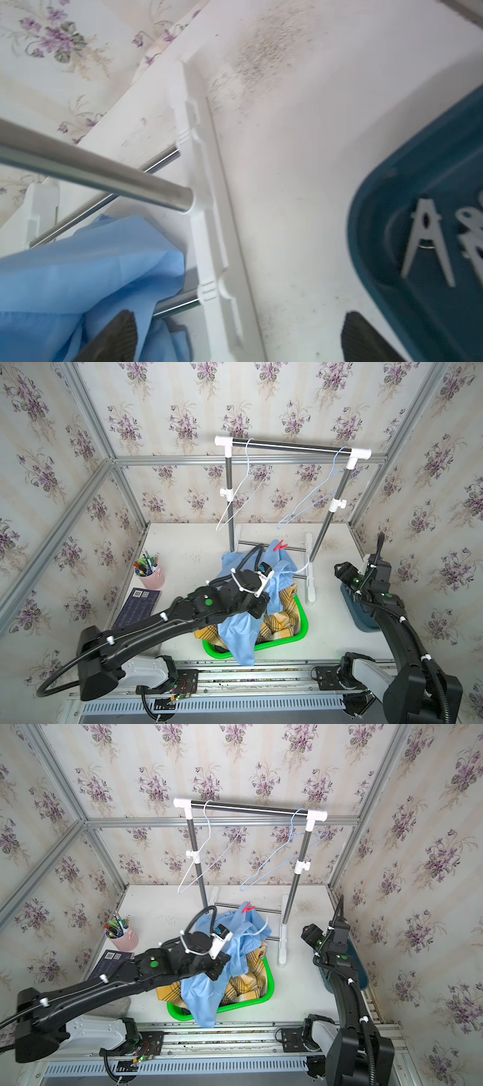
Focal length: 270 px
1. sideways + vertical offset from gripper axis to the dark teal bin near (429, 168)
Roughly 14.1cm right and 0.4cm up.
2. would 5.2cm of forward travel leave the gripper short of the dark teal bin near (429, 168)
yes
